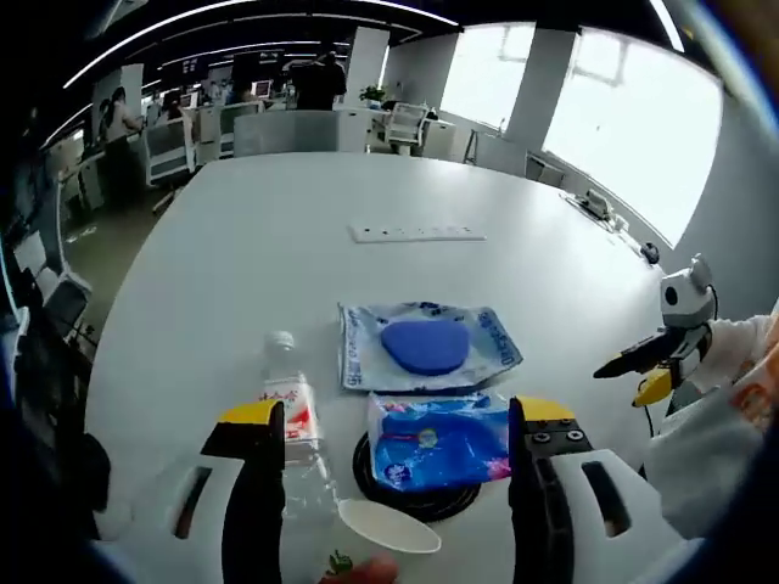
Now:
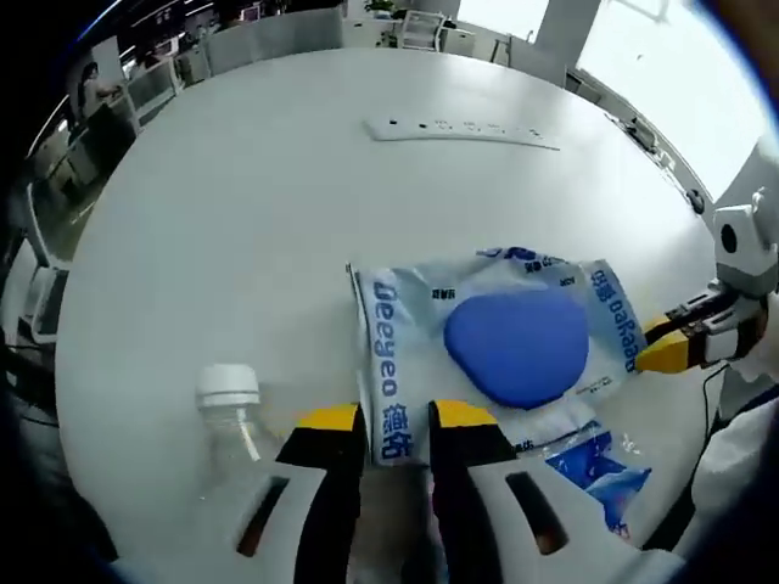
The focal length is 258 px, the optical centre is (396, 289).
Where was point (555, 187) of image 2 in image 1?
[470, 267]
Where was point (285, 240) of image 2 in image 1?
[306, 293]
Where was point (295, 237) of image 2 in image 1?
[311, 292]
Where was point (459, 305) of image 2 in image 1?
[388, 326]
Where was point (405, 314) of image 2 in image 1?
[362, 326]
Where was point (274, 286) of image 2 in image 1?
[301, 313]
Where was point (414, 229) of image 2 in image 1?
[372, 293]
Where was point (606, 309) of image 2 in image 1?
[486, 332]
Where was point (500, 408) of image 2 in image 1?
[410, 373]
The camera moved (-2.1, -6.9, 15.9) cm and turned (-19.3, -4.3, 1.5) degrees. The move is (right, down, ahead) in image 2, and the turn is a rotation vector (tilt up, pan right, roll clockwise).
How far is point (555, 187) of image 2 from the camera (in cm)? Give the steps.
In image 1: (470, 267)
Lens distortion: too large to triangulate
Estimated depth ~ 23.6 cm
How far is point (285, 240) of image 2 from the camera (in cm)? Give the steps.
In image 1: (306, 293)
Lens distortion: too large to triangulate
Estimated depth ~ 16.2 cm
